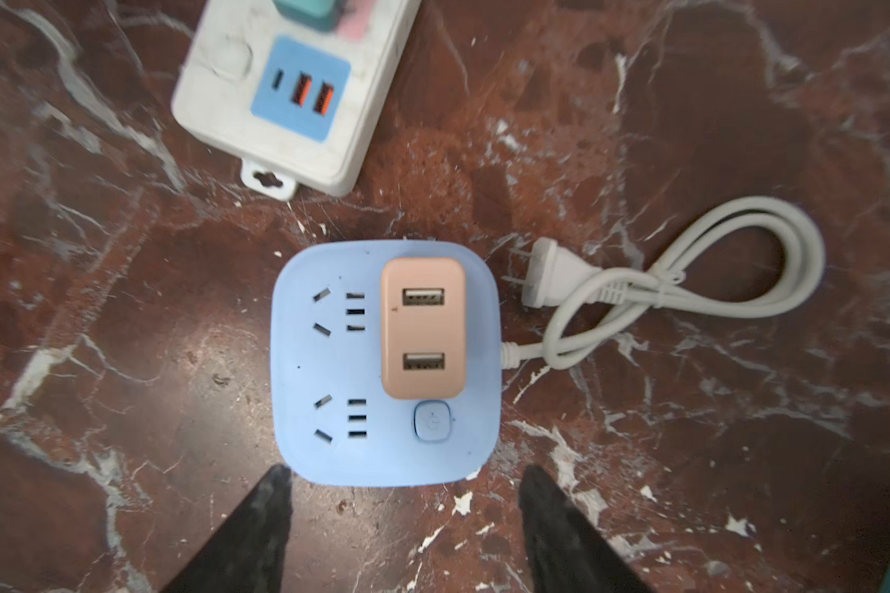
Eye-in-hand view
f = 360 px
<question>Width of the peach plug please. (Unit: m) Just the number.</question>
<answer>0.025</answer>
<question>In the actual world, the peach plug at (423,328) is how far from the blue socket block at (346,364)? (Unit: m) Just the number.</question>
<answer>0.057</answer>
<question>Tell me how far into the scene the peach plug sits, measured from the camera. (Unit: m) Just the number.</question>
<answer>0.107</answer>
